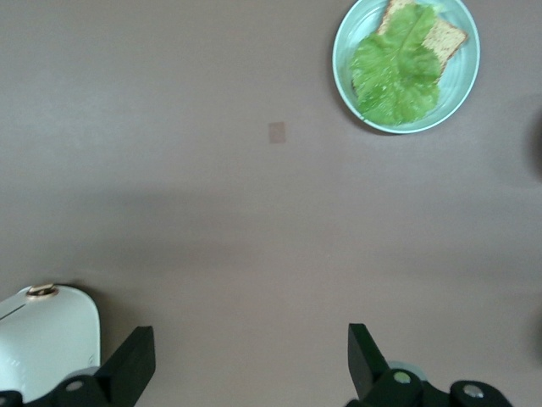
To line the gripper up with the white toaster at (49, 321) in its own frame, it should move 28.5 centimetres left and 11.1 centimetres down.
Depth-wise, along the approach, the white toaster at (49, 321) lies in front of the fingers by 25.4 centimetres.
